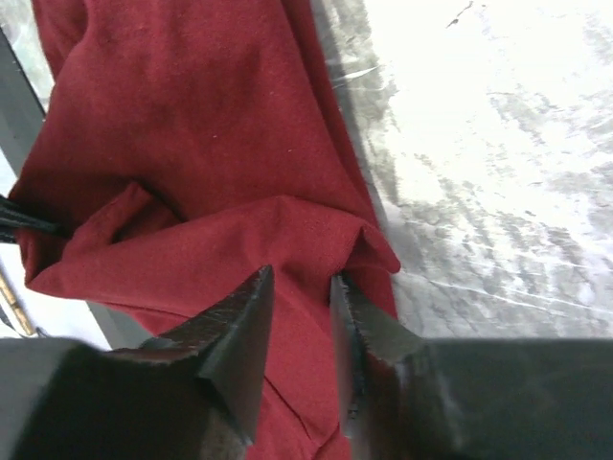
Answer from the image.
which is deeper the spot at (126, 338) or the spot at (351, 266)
The spot at (126, 338)
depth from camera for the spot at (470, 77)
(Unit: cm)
11.3 cm
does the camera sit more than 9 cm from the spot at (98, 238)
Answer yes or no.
Yes
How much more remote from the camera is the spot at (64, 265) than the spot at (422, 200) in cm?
4.5 cm
